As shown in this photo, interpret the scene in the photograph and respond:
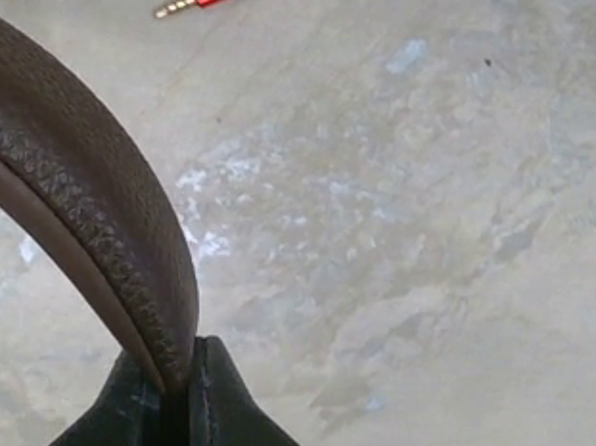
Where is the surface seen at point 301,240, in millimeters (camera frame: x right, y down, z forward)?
(0, 7, 324)

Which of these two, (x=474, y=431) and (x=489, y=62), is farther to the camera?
(x=474, y=431)

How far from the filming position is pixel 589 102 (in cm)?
34.2

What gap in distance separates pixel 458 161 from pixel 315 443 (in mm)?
135

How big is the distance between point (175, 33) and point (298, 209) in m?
0.082

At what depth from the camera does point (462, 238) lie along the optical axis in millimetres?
348

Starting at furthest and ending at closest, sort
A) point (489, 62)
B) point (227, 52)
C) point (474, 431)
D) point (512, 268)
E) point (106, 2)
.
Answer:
point (474, 431) → point (512, 268) → point (489, 62) → point (227, 52) → point (106, 2)

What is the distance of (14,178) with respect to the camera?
102 mm

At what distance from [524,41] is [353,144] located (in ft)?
0.239

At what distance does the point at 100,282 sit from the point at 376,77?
216 millimetres

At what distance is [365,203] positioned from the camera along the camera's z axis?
0.327 metres

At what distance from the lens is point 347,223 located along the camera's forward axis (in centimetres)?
32.7

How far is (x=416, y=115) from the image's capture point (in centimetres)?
31.9

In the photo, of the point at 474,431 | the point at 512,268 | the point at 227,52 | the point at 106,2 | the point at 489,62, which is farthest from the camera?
the point at 474,431

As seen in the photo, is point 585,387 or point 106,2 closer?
point 106,2

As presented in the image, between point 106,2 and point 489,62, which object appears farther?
point 489,62

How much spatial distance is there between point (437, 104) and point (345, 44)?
0.045m

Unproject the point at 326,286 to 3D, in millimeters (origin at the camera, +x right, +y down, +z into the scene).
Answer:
(10, 25, 335)

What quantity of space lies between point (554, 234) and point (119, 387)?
283 millimetres

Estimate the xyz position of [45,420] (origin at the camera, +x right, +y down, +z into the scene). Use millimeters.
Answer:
(-100, 78, 317)

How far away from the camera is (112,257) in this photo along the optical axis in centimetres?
10.7

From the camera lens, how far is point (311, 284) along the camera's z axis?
1.090 feet

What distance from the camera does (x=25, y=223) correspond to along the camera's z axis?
0.342 ft
